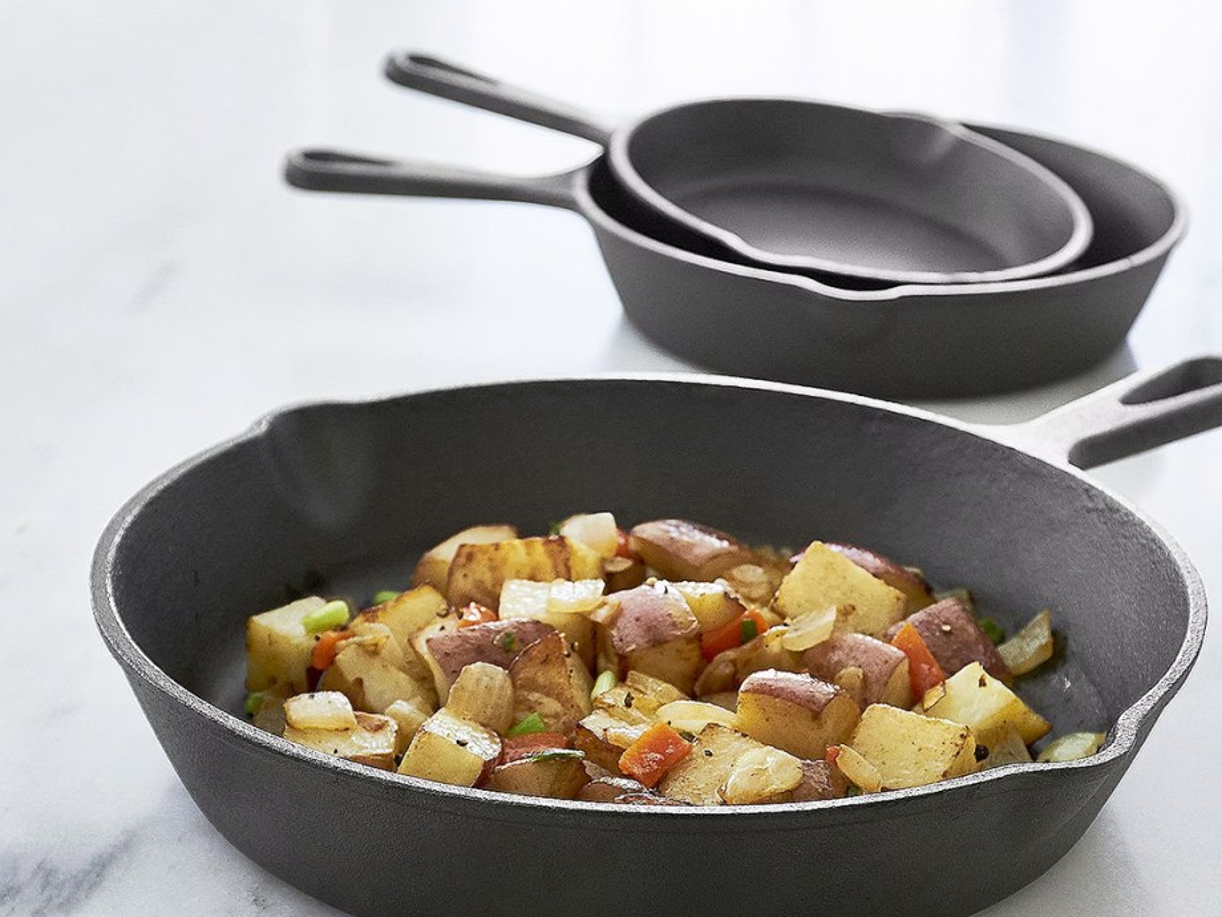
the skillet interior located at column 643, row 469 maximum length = 267 mm.
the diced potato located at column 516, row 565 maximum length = 37 mm.
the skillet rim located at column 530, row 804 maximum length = 225 mm.
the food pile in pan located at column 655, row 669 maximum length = 201 mm.
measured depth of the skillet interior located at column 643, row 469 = 700 mm.
